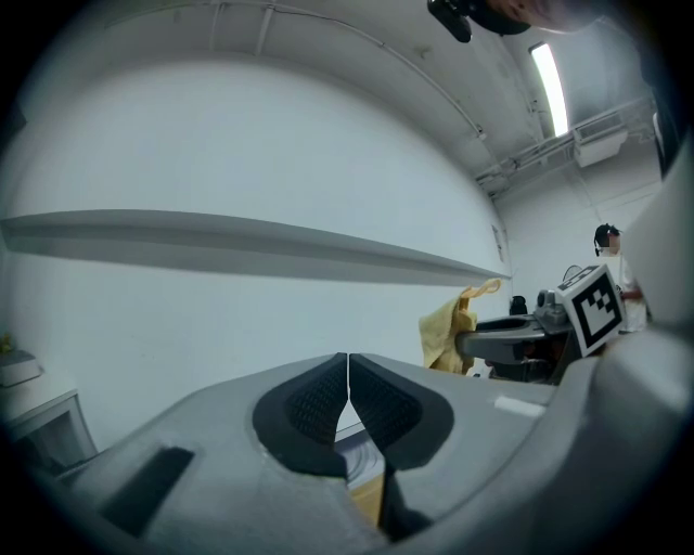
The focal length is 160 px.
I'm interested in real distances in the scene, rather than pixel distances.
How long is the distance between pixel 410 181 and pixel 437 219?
316 mm

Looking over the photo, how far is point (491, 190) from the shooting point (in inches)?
91.43

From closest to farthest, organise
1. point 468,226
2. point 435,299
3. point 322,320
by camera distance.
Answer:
point 322,320
point 435,299
point 468,226

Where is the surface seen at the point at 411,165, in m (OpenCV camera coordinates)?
(0.464, -0.805, 1.017)

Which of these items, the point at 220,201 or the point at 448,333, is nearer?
the point at 448,333

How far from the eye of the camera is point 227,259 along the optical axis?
529 millimetres

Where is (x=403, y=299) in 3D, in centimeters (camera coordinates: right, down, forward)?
(32.4, 14.0, 91.2)

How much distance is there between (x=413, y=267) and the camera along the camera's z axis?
1.00m

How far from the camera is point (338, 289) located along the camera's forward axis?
72.9cm

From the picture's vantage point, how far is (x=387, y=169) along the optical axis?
0.85 m

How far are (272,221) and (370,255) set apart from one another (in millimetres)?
514

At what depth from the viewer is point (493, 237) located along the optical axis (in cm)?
185.5

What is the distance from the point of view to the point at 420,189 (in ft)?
3.24

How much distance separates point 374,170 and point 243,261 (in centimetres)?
77.9

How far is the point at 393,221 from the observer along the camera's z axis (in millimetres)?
766

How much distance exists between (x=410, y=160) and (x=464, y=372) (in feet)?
4.40

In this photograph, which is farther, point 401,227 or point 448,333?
point 401,227

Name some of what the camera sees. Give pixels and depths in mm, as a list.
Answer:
- cloth [450, 327]: 170 mm
